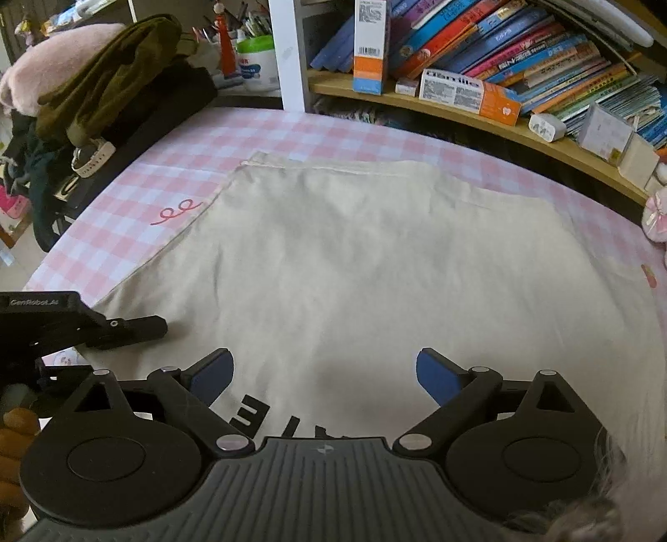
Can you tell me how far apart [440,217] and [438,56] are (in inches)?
10.82

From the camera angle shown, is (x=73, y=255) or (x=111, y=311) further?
(x=73, y=255)

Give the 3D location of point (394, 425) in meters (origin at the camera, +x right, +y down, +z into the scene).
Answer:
(0.045, 0.094, 0.176)

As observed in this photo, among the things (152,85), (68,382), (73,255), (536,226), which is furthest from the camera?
(152,85)

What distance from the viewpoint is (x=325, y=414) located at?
18.3 cm

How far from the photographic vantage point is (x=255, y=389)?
18.8cm

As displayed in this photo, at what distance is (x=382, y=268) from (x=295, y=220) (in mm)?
87

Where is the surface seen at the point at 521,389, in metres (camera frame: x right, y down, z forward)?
(0.057, 0.033, 0.072)

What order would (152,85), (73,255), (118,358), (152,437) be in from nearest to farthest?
(152,437) → (118,358) → (73,255) → (152,85)

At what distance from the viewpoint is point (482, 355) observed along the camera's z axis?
0.636 ft

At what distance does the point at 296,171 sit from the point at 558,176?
0.38 metres

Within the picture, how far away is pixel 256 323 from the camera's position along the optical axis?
218 mm

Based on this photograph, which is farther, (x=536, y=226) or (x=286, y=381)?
(x=536, y=226)

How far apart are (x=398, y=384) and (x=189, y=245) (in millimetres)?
204

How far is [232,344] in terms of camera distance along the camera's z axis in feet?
0.68

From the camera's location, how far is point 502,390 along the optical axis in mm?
72

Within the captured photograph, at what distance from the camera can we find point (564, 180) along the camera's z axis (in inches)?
13.25

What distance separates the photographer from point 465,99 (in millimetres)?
333

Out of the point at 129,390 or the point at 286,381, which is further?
the point at 286,381

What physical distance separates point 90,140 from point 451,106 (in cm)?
51.4

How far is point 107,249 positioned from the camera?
0.28m

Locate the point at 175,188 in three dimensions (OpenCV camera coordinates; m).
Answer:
(-0.176, -0.105, 0.332)

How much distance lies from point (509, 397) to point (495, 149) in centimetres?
41.9
